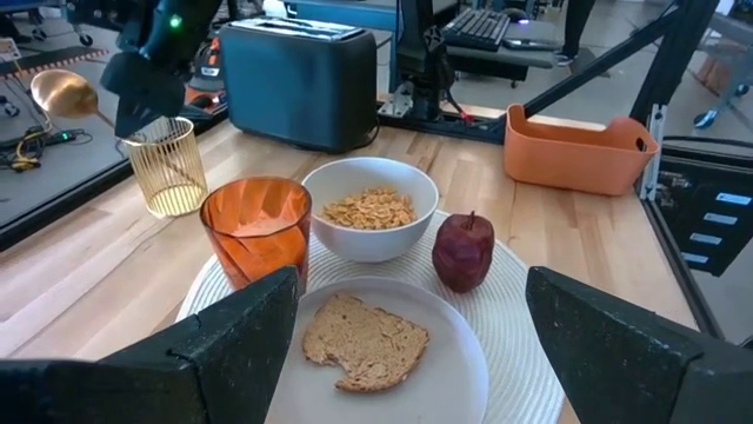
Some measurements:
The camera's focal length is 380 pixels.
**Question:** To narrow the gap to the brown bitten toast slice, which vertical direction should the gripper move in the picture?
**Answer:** down

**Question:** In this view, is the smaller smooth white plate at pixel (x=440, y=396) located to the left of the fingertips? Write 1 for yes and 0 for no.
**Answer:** 0

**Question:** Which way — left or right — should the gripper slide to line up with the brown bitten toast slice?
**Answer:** left

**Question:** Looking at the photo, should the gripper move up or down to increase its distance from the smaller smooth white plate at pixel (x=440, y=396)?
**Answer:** up

